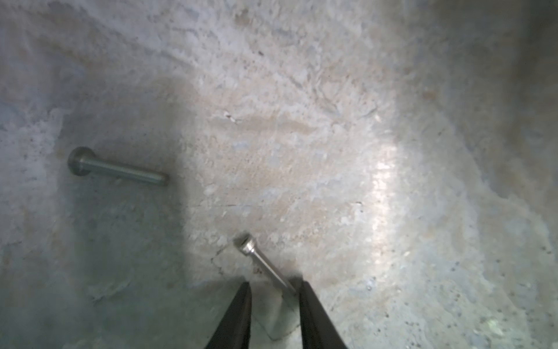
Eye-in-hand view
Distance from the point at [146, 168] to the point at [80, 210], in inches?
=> ~1.6 inches
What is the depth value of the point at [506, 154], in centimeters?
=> ~8.7 centimeters
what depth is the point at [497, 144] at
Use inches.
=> ~3.4 inches
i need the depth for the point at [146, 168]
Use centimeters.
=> ~9.1 centimeters
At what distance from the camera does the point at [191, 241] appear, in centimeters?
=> ~9.6 centimeters
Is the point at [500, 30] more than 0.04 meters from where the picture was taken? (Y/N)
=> Y
